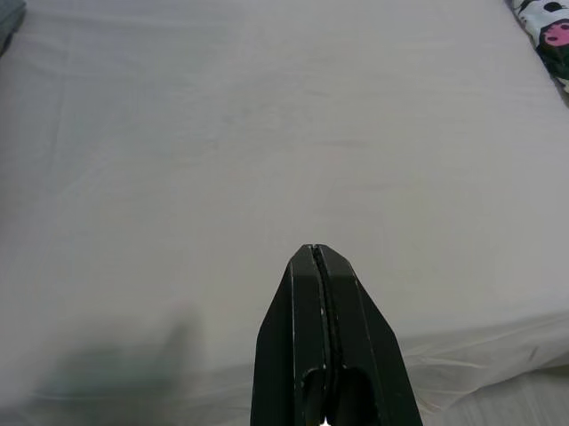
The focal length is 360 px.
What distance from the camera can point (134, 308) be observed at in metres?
0.29

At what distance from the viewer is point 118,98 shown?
42.6 cm

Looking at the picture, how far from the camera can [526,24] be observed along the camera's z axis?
53.9cm

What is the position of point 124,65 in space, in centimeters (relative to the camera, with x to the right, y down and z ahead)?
(-20.5, -18.3, 46.0)

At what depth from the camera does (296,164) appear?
1.239 ft

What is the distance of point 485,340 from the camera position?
31.4cm

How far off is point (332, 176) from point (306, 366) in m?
0.32

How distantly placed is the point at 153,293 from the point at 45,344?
0.286ft

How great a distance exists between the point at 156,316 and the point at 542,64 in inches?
23.08

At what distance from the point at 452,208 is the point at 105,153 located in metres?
0.36

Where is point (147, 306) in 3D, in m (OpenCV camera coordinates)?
(-0.112, 0.081, 0.293)

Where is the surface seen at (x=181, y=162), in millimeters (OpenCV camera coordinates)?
(-106, -46, 373)

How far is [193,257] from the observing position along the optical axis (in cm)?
31.5

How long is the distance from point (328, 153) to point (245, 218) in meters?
0.12

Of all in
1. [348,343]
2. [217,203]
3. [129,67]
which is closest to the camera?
[348,343]

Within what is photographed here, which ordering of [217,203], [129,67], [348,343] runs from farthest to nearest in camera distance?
[129,67], [217,203], [348,343]

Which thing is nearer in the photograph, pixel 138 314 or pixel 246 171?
pixel 138 314

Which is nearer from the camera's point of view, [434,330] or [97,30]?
[434,330]

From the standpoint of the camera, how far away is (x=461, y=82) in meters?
0.47

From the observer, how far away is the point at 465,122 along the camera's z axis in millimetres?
431

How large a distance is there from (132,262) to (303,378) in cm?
28.3

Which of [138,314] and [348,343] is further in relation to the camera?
[138,314]

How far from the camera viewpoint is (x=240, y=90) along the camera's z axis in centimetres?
44.0
